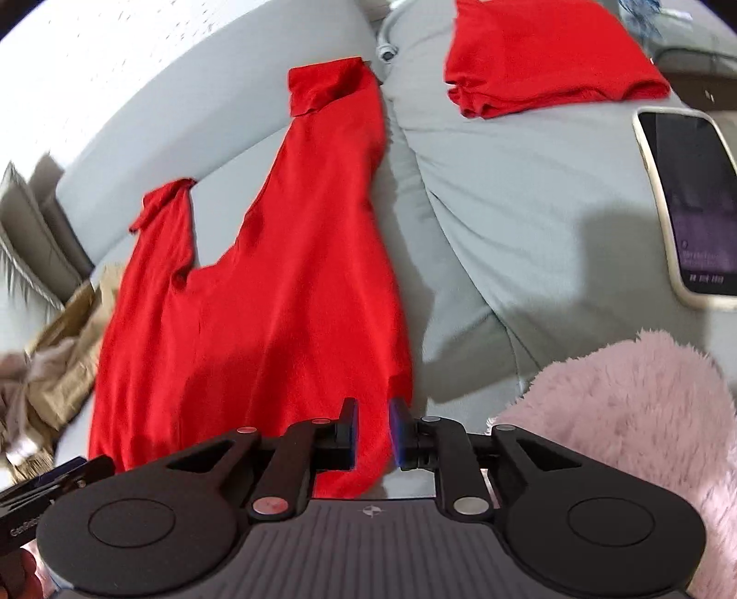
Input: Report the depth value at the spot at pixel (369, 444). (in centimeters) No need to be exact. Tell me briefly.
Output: It's 19 cm away.
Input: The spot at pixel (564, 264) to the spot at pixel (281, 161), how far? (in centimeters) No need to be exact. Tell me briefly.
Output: It comes to 38 cm.
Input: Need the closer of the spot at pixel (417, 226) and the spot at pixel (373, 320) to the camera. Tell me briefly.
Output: Going with the spot at pixel (373, 320).
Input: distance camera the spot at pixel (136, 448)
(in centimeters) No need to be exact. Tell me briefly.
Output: That's 24 cm.
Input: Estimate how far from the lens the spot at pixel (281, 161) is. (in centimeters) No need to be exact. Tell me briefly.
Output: Close to 42 cm.
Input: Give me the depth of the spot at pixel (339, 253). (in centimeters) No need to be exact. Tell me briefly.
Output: About 27 cm from the camera.
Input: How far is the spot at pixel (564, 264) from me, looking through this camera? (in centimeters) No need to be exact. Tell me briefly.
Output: 20 cm or so.
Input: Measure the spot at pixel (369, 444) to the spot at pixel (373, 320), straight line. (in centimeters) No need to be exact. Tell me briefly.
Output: My estimate is 8 cm.
